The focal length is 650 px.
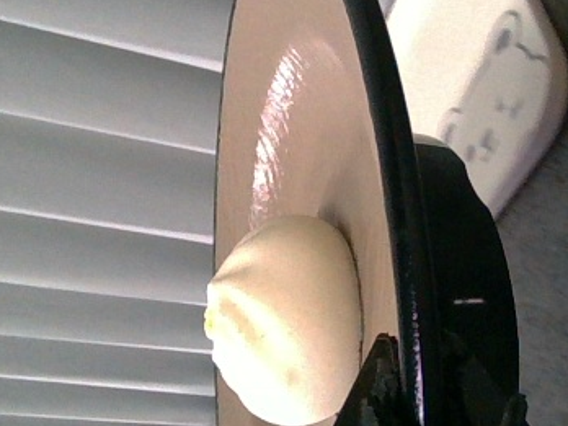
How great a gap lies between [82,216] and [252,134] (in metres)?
0.582

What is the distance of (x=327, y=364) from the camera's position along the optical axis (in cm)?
15.3

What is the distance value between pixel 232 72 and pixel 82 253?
0.665m

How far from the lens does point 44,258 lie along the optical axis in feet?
2.791

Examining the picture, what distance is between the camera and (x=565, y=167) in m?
0.257

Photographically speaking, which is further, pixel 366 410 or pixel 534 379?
pixel 534 379

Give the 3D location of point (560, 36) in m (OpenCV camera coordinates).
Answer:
(0.124, -0.079, 0.279)

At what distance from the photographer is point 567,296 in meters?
0.240

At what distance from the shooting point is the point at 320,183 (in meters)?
0.190

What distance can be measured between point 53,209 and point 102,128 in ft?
0.488

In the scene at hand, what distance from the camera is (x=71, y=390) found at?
1.116 meters

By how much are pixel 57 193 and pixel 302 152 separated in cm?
62.1

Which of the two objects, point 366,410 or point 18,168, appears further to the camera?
point 18,168

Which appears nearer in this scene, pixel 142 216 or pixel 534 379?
pixel 534 379

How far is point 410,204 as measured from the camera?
8.3 cm

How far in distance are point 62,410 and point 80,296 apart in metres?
0.350

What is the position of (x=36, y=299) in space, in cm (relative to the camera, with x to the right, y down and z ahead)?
(-33.5, 11.8, 92.1)

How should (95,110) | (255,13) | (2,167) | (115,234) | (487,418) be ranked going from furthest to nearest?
(115,234) → (2,167) → (95,110) → (255,13) → (487,418)

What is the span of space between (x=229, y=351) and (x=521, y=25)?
0.231 m

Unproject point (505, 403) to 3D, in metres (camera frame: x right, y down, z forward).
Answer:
(0.027, 0.024, 0.078)

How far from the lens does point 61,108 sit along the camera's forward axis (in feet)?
2.184

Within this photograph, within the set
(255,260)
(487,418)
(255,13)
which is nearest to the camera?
(487,418)

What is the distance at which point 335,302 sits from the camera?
0.156m
